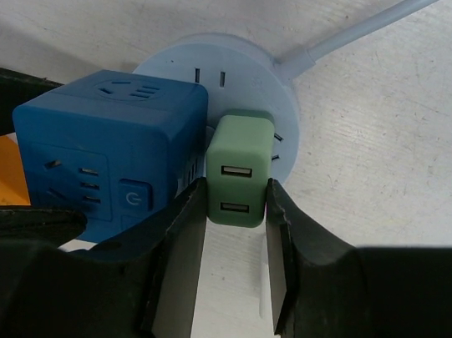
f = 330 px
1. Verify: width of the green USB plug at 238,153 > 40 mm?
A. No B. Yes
A
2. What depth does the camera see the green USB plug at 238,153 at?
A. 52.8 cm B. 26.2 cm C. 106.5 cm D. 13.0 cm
D
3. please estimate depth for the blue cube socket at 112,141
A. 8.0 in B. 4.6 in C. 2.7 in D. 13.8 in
B
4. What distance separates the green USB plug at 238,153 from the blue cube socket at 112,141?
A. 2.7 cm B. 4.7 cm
B
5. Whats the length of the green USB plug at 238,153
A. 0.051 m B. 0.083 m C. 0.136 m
A
